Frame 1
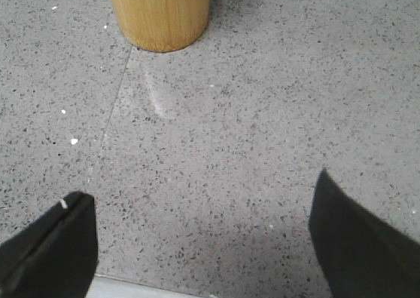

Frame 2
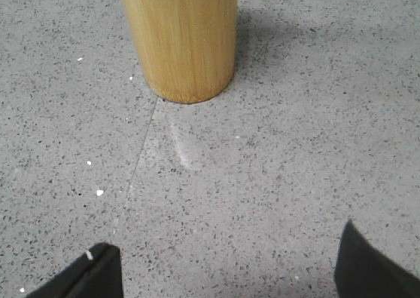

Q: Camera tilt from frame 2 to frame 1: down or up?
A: Down.
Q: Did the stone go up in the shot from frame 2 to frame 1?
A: Yes.
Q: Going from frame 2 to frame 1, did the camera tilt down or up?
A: Down.
